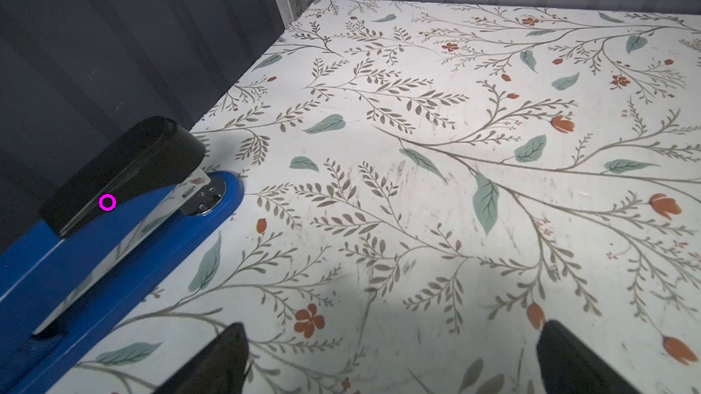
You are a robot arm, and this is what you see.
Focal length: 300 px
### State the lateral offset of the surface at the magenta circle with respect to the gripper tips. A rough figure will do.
left 128 millimetres

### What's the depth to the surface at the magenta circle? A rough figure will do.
133 millimetres

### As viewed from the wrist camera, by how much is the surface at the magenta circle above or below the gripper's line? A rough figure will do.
up 15 millimetres

